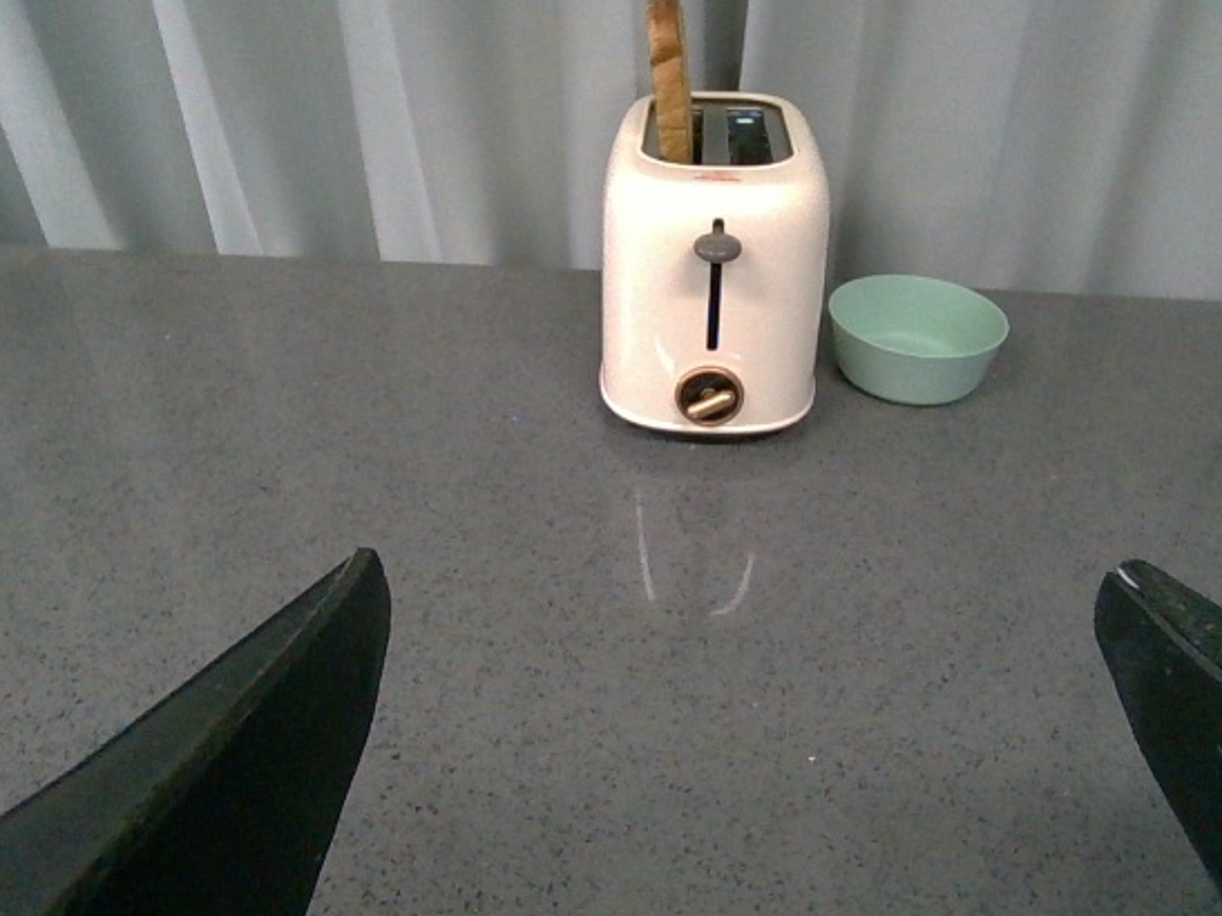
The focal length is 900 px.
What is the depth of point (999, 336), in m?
0.605
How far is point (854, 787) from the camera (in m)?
0.352
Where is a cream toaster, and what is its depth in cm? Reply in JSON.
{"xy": [713, 242], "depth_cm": 46.4}
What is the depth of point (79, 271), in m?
0.781
